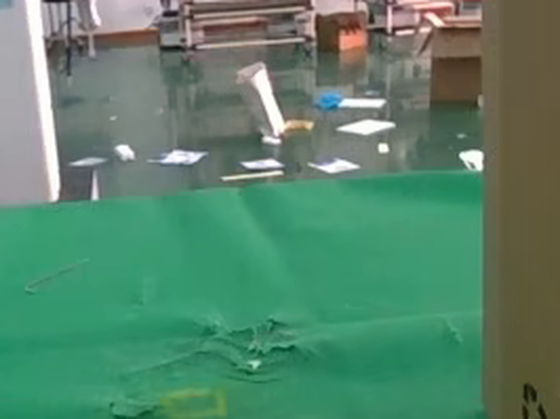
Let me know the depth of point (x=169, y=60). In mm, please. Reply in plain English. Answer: Measured from the camera, point (x=169, y=60) is 5676 millimetres away.
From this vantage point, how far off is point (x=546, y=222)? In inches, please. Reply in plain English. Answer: Looking through the camera, point (x=546, y=222) is about 14 inches away.
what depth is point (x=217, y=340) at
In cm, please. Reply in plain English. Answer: Measured from the camera, point (x=217, y=340) is 59 centimetres away.
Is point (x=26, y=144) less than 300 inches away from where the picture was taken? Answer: Yes.
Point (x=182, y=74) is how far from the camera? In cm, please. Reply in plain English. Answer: Looking through the camera, point (x=182, y=74) is about 527 centimetres away.
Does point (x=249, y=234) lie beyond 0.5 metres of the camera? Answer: Yes.
